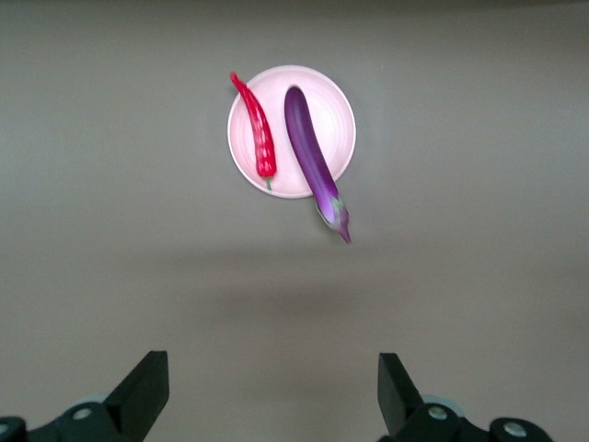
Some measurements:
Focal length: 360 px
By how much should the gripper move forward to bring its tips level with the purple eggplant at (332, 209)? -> 0.361 m
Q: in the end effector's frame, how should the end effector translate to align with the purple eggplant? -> 0.061 m to the right and 0.053 m up
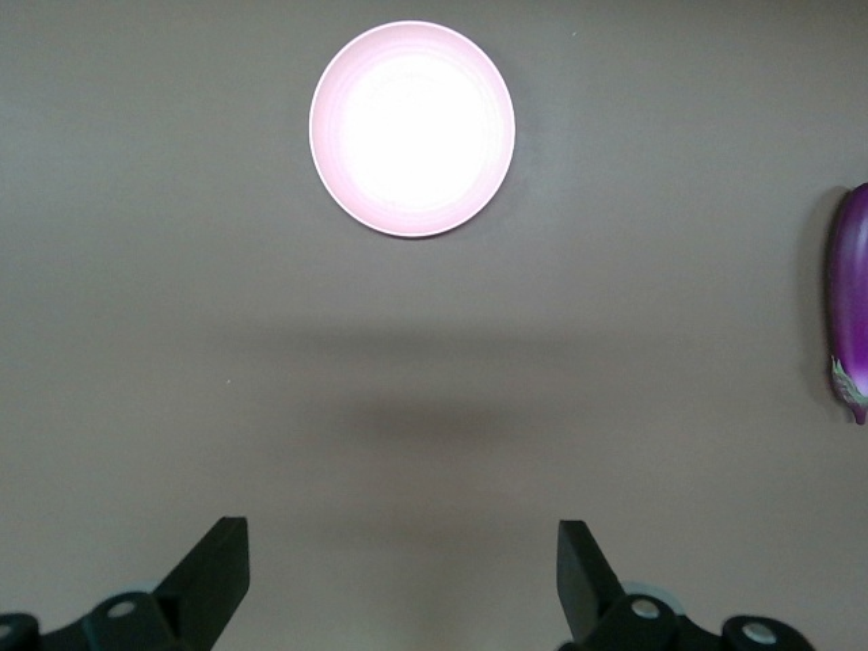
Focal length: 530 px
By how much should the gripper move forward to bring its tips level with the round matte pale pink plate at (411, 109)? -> 0.372 m
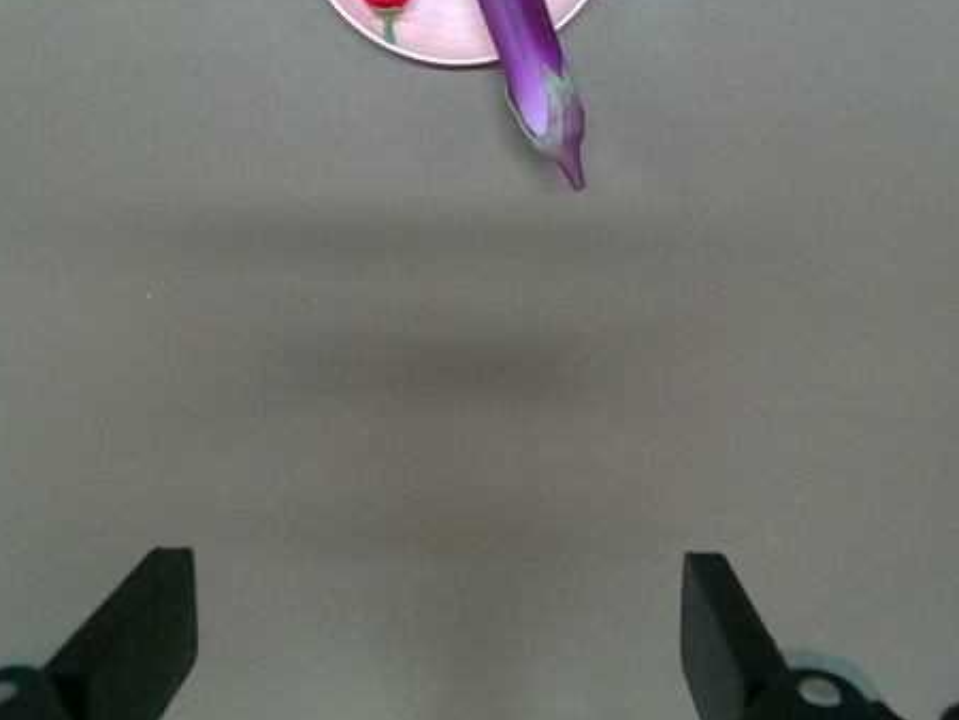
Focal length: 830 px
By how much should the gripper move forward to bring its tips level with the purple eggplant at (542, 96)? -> 0.319 m
